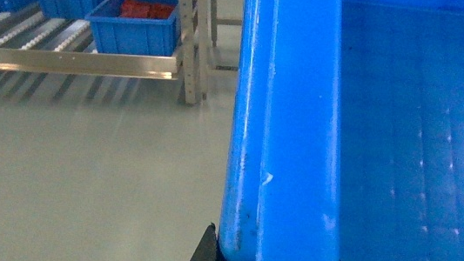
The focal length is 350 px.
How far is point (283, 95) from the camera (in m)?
0.070
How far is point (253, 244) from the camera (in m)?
0.070
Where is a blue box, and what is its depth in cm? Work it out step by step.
Location: (117, 35)
Edges: (89, 21), (179, 25)
Size in the image = sqrt((179 - 89)**2 + (25 - 21)**2) = 90 px
Real size ~ 35.0 cm
Depth = focal length * real size / size in the image = 350 * 35.0 / 90 = 136.1 cm
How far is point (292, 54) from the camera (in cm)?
7.3
